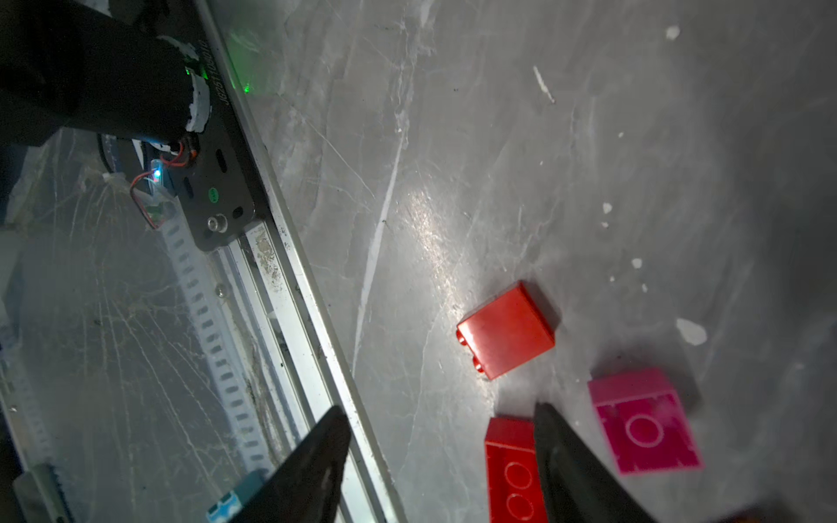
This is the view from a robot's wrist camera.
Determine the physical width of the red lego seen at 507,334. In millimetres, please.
~39mm
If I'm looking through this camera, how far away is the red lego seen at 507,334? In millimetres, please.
~144mm
